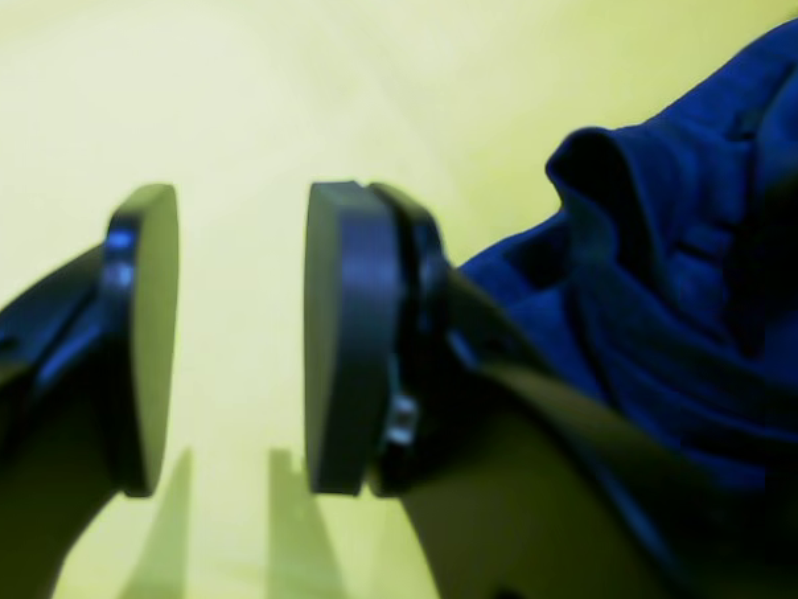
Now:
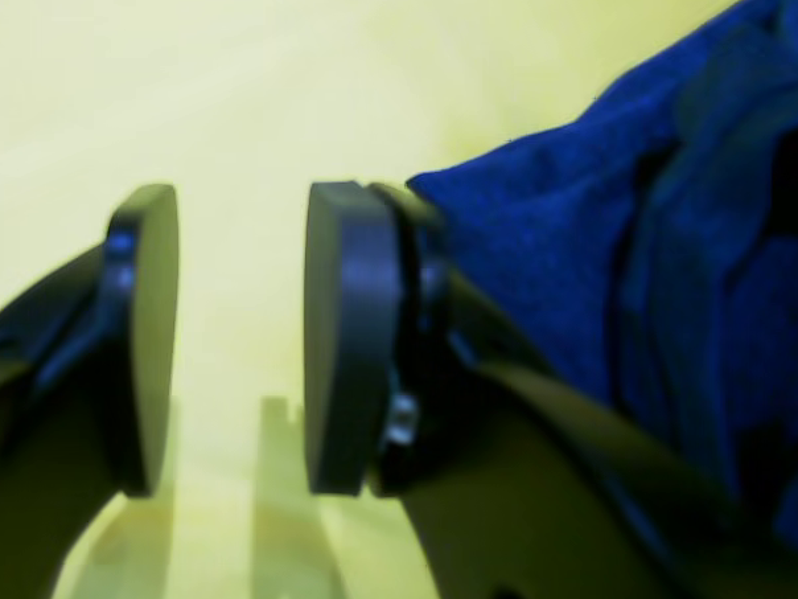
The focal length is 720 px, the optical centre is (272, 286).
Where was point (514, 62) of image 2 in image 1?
[493, 168]
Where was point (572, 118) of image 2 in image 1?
[551, 219]
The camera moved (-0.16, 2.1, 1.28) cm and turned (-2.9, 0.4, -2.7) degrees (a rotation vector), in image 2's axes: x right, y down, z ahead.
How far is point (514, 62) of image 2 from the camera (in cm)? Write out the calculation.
Same point in image 1: (493, 168)
Lens distortion: small
With the camera's turn undone = (493, 168) rotated by (2.9, -0.4, 2.7) degrees = (496, 141)
Shift in y = 141 - 62 = 79 px
Pixels from centre = 141 - 286 = -145 px
Depth = (focal length * move down - pixels from centre * move ahead) / shift = (720 * 2.1 - (-145) * 1.28) / 79 = (1512 - (-185.6)) / 79 = 1697.6 / 79 = 21.5 cm
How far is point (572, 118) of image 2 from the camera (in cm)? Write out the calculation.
Same point in image 1: (551, 219)
Lens distortion: small
With the camera's turn undone = (551, 219) rotated by (2.9, -0.4, 2.7) degrees = (550, 195)
Shift in y = 195 - 118 = 77 px
Pixels from centre = 195 - 286 = -91 px
Depth = (focal length * move down - pixels from centre * move ahead) / shift = (720 * 2.1 - (-91) * 1.28) / 77 = (1512 - (-116.48)) / 77 = 1628.48 / 77 = 21.1 cm
